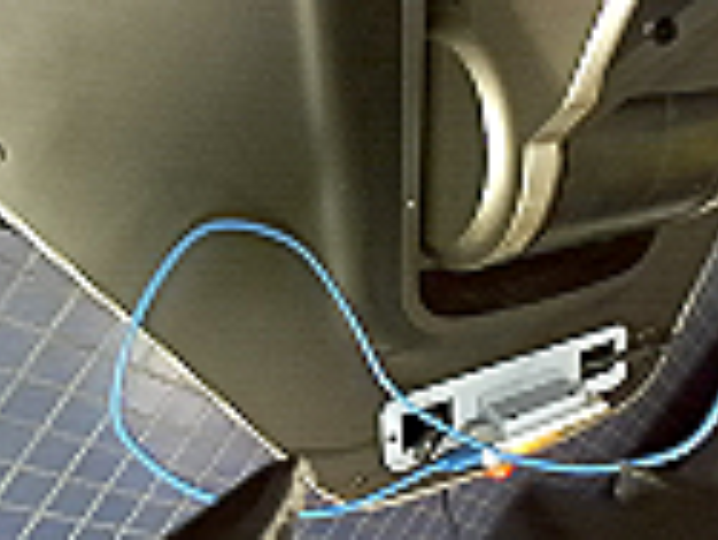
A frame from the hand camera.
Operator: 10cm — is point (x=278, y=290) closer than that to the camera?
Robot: no
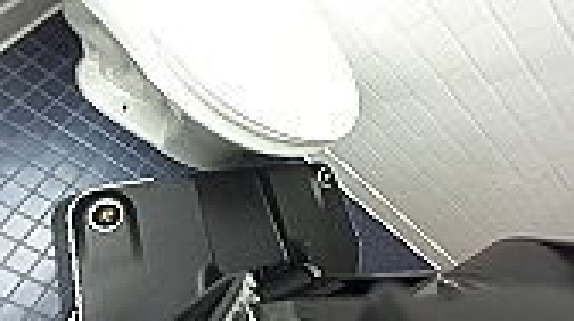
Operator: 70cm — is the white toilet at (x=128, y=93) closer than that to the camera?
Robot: no
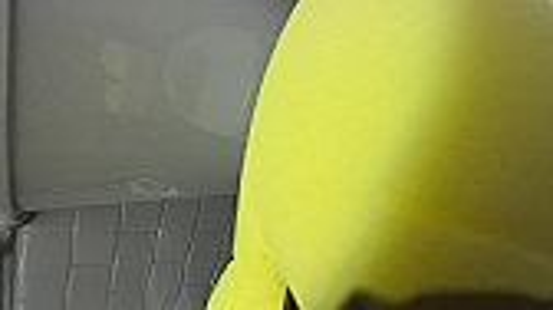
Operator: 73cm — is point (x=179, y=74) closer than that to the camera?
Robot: yes
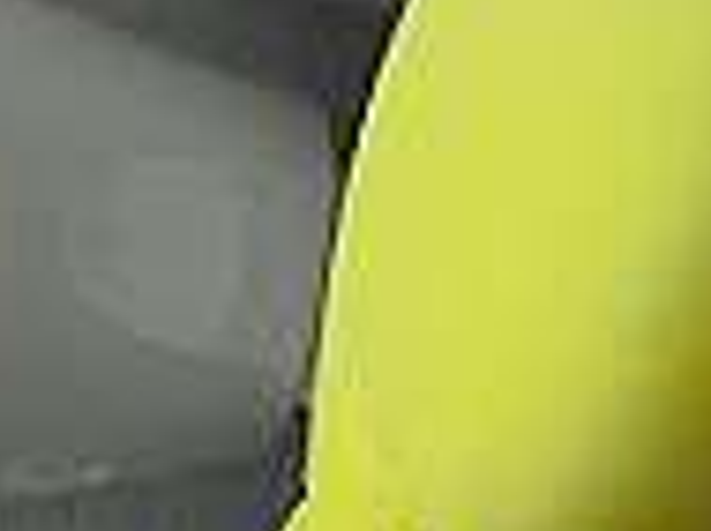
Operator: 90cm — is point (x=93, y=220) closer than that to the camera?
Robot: yes
